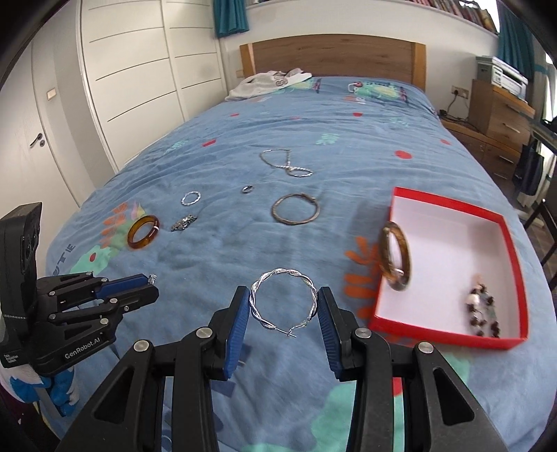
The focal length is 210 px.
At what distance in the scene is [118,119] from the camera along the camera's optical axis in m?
0.851

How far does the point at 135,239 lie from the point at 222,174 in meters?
0.220

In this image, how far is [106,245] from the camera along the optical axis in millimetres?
337

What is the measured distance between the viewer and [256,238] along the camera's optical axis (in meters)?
0.286

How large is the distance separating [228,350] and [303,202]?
281 mm

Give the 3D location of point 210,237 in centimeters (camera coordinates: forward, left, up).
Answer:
(30.5, 10.8, -0.1)

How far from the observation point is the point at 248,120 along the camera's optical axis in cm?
72.6

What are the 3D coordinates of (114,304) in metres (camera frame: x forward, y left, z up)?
(0.123, 0.132, -0.053)

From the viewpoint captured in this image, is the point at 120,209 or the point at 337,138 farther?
the point at 337,138

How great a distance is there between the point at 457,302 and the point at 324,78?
4.944 feet

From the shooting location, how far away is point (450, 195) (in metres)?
0.304

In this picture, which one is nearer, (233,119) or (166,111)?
(233,119)

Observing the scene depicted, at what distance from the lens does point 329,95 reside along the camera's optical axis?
1.016 meters

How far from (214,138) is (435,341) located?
0.721 meters

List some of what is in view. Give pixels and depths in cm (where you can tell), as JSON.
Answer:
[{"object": "red box", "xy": [449, 339], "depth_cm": 14.1}, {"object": "brown bangle", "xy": [395, 257]}, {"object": "twisted silver hoop earring", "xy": [284, 299]}]

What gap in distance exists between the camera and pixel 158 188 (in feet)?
1.440

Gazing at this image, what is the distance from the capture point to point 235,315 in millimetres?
90

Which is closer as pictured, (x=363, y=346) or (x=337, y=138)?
(x=363, y=346)
